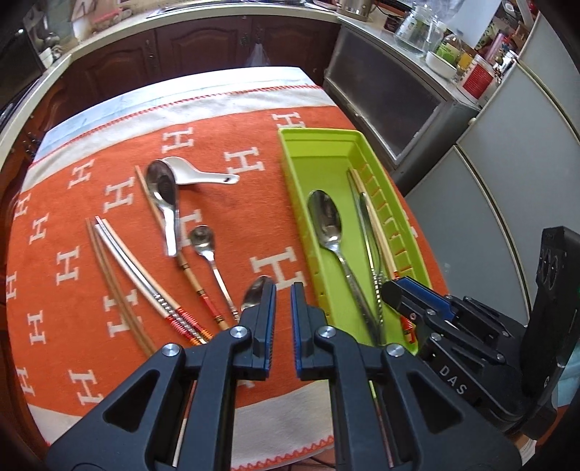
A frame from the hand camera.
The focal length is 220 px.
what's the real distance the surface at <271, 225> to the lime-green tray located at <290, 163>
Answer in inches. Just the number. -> 2.8
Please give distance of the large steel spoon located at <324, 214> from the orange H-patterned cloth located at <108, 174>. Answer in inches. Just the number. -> 11.8
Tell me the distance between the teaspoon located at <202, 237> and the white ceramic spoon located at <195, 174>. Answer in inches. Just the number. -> 3.3
